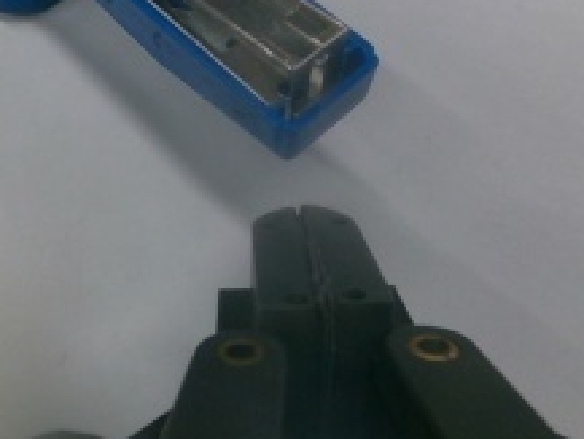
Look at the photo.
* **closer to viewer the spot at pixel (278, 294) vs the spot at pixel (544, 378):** the spot at pixel (278, 294)
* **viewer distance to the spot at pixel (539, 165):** 13.9 cm
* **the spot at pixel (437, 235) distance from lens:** 13.0 cm
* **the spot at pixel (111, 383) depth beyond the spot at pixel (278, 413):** 5.1 cm
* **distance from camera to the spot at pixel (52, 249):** 12.0 cm
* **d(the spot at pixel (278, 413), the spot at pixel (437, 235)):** 7.9 cm
